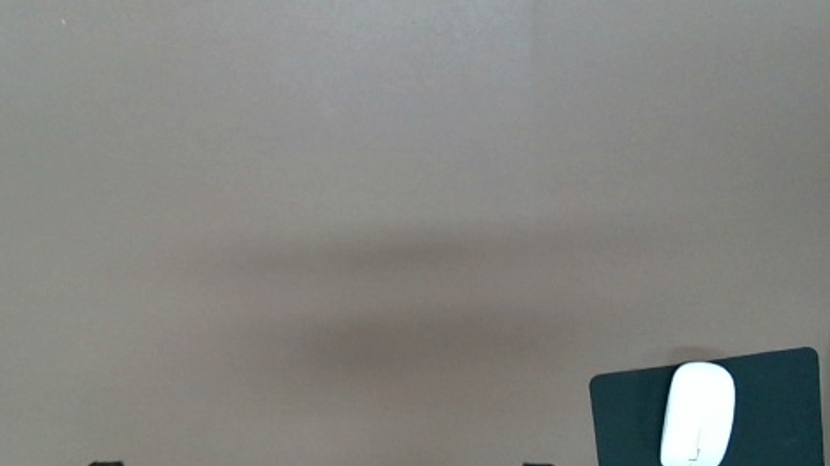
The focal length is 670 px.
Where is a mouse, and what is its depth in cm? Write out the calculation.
Position in the image: (699, 409)
Endpoints: (665, 413), (731, 423)
Span in the image = sqrt((731 - 665)^2 + (423 - 413)^2) = 67 px
Actual span ≈ 6.2 cm
Distance from the camera = focal length * actual span / span in the image = 670 * 6.2 / 67 = 62.0 cm
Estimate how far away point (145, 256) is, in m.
0.644
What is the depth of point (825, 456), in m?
0.627
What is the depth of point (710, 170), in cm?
58.2
